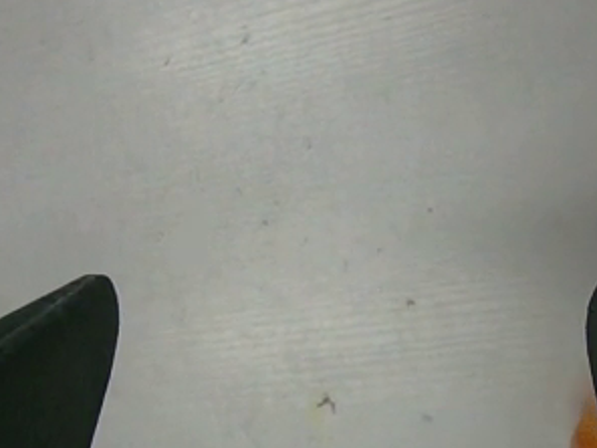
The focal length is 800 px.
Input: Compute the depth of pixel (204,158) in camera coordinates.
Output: roughly 35.3 centimetres
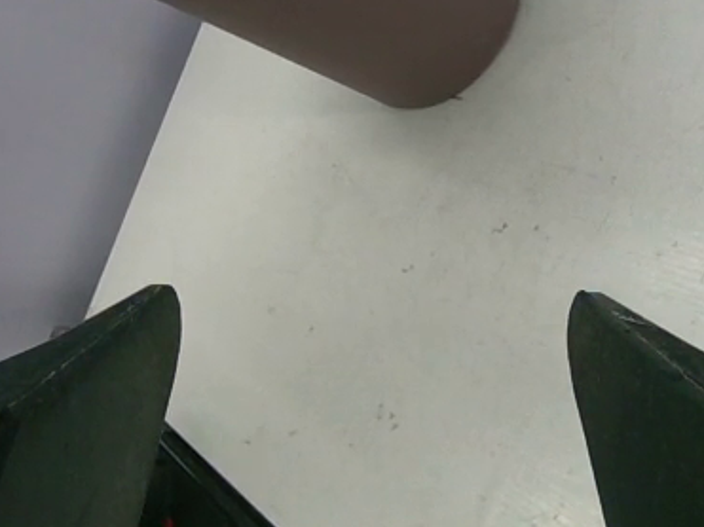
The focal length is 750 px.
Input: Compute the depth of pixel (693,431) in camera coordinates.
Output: roughly 8.8 centimetres
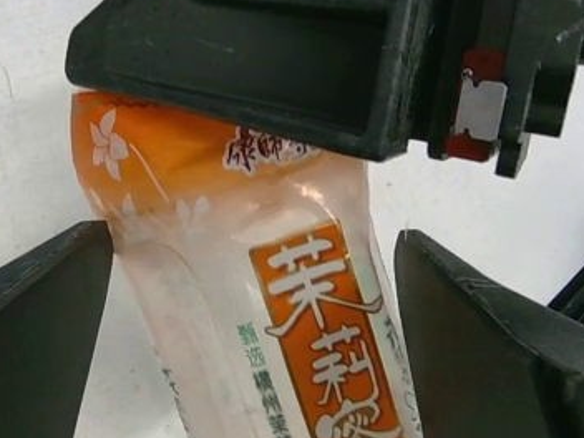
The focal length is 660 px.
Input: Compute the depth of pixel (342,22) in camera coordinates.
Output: roughly 11.2 centimetres
